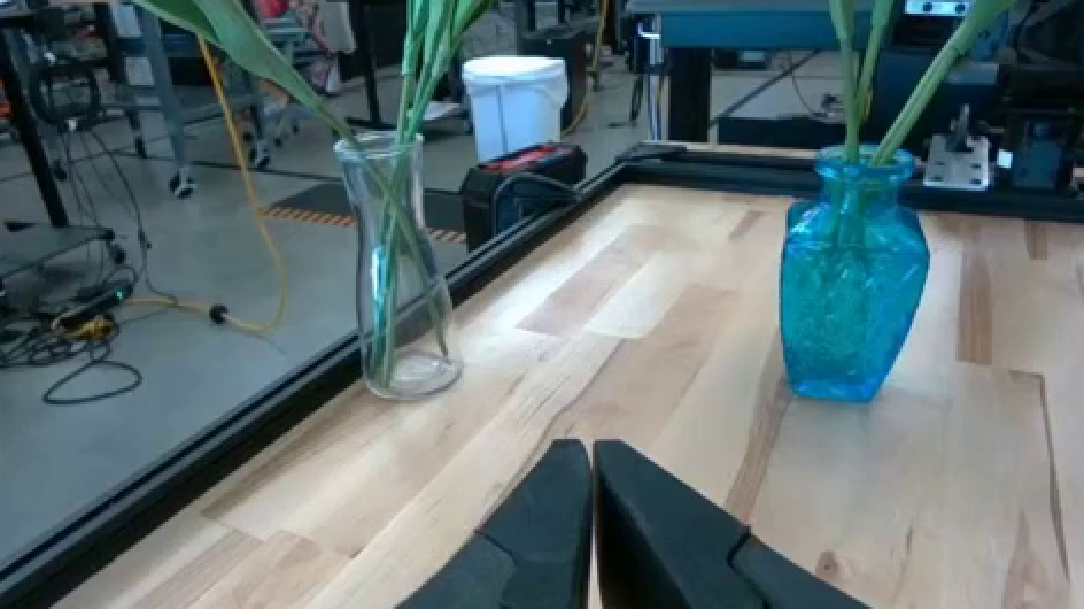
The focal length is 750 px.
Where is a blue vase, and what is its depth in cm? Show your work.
Position in the image: (855, 253)
Edges: (838, 398), (869, 147)
Apparent size = sqrt((869 - 838)**2 + (398 - 147)**2) = 253 px
Physical size ~ 12.8 cm
Distance from the camera = focal length * physical size / apparent size = 750 * 12.8 / 253 = 37.9 cm
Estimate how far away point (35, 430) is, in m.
1.96
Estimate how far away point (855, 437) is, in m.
0.37
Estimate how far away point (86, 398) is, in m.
2.09
